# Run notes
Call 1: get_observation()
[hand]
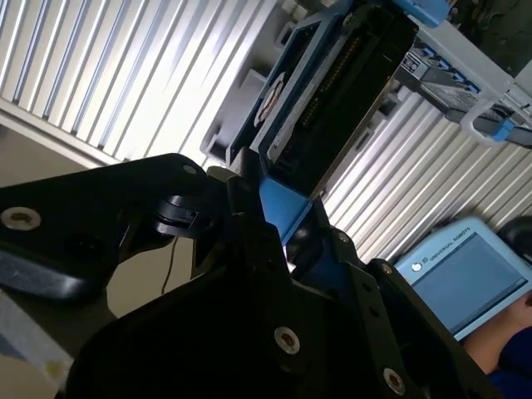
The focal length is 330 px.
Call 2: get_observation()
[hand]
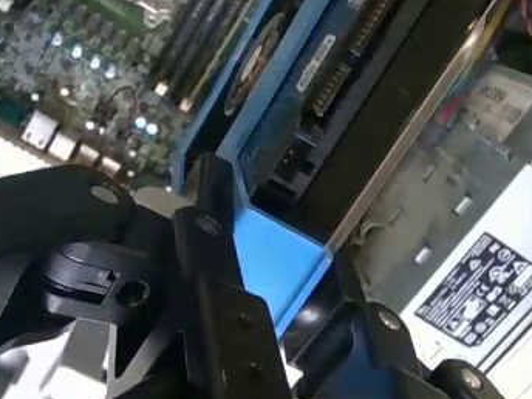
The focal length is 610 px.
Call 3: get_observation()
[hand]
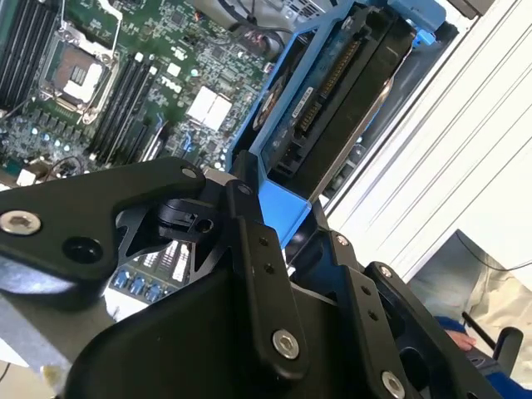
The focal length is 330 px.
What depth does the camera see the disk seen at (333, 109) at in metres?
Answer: 0.128m
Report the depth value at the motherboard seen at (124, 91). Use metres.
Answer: 0.409m
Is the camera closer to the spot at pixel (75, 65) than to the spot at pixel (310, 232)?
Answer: no
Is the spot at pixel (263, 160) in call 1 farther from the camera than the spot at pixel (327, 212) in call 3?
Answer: no
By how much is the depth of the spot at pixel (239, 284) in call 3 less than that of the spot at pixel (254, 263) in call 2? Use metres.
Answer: 0.045m
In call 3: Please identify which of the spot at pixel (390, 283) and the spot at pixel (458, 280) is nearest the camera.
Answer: the spot at pixel (390, 283)
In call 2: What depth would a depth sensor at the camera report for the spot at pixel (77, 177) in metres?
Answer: 0.105m
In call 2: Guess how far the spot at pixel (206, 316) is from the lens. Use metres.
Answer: 0.086m
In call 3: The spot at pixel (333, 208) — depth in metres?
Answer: 0.335m
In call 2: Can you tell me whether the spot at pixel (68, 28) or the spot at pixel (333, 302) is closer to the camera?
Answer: the spot at pixel (333, 302)
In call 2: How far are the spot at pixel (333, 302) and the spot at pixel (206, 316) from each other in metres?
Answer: 0.047m
